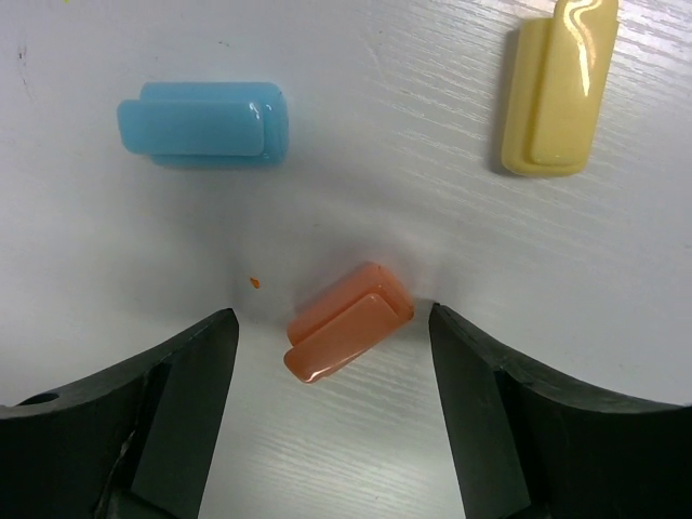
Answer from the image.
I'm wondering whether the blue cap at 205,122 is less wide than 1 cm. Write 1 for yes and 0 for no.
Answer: 0
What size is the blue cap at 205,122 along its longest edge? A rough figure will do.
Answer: About 5 cm.
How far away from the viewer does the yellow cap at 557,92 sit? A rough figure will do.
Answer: Depth: 11 cm.
